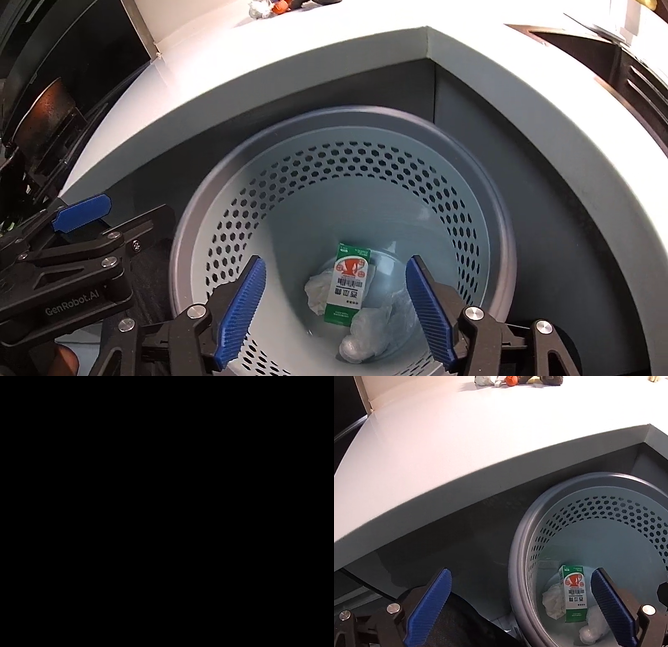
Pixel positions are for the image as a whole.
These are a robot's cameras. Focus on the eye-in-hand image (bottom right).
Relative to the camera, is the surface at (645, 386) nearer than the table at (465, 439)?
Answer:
no
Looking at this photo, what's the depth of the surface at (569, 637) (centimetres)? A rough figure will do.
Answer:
Maybe 30 centimetres.
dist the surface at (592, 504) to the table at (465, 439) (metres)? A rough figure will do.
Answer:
approx 0.20 metres
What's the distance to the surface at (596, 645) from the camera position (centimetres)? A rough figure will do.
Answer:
That's 28 centimetres.
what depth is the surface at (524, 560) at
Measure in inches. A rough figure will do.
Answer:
I'd say 7 inches.
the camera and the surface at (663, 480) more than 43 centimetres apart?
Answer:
no
